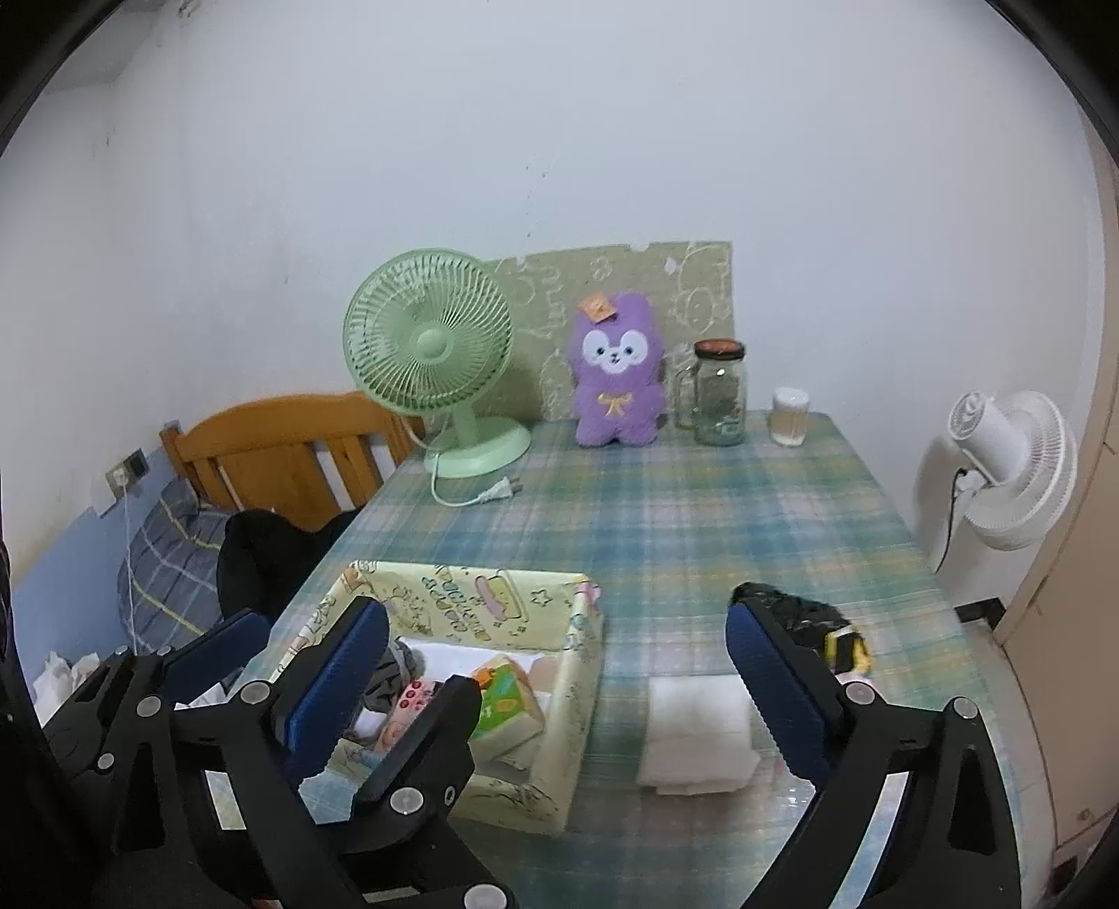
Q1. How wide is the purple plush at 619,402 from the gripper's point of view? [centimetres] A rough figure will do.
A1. 12 cm

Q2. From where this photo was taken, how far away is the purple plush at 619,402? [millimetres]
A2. 587 mm

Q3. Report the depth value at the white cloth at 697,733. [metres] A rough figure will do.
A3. 0.23 m

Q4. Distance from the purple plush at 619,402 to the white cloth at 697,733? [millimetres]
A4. 447 mm

